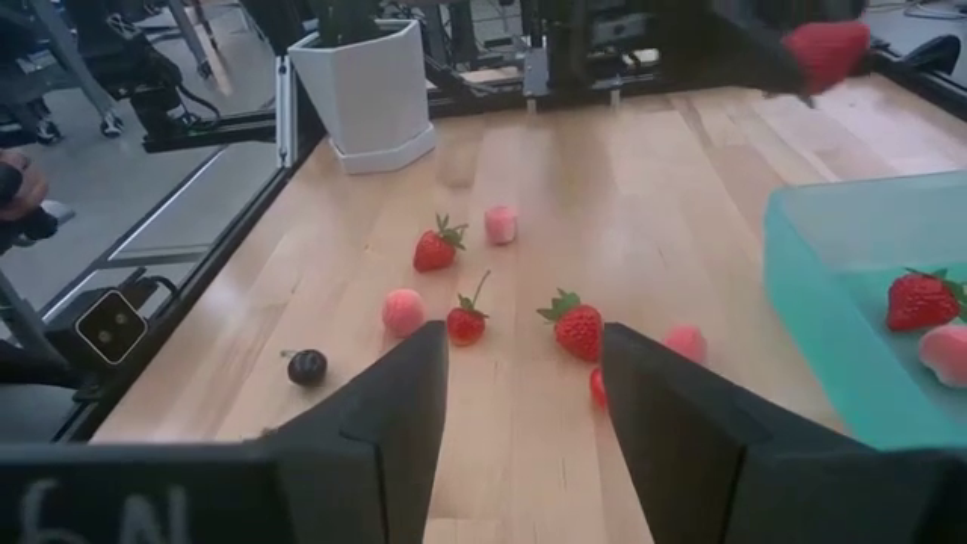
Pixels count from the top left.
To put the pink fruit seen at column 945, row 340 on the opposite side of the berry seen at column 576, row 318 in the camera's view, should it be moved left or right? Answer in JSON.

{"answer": "left"}

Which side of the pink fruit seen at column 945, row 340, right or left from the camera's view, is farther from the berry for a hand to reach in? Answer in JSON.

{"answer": "right"}

